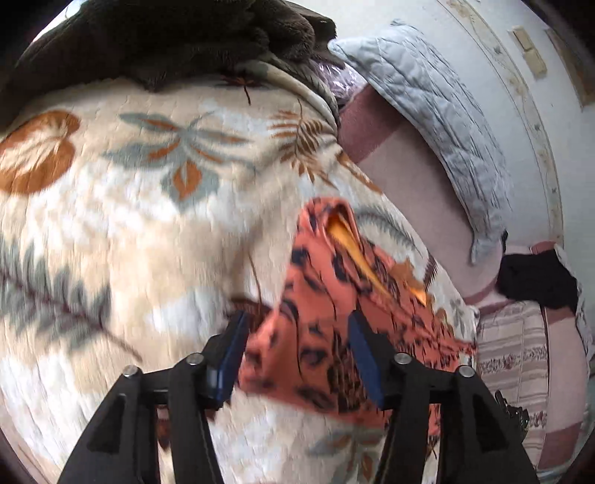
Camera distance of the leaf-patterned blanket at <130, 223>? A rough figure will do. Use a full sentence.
The leaf-patterned blanket at <130, 223> has a depth from the camera of 14 cm.
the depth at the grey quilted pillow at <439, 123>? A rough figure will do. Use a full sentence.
In camera coordinates, the grey quilted pillow at <439, 123> has a depth of 30 cm.
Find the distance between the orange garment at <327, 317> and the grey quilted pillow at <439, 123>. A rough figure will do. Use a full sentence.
Between the orange garment at <327, 317> and the grey quilted pillow at <439, 123>, the distance is 38 cm.
